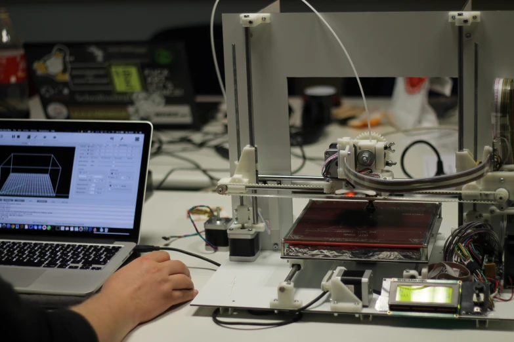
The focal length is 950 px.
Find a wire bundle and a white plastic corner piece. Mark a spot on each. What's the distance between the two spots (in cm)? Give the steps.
Wire bundle: pixel (474, 251), depth ≈ 129.5 cm
White plastic corner piece: pixel (254, 19), depth ≈ 134.3 cm
Offset across the image ≈ 44.1 cm
Depth offset = 134.3 − 129.5 = 4.8 cm
Distance = √(offset across the image² + depth offset²) = √(44.1² + 4.8²) = 44.4 cm
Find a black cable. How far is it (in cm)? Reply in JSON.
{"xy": [268, 323], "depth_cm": 124.1}
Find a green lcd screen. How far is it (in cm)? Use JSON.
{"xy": [424, 294], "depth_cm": 121.1}
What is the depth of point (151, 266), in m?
1.300
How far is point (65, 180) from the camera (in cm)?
147.2
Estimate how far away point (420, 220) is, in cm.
133.8
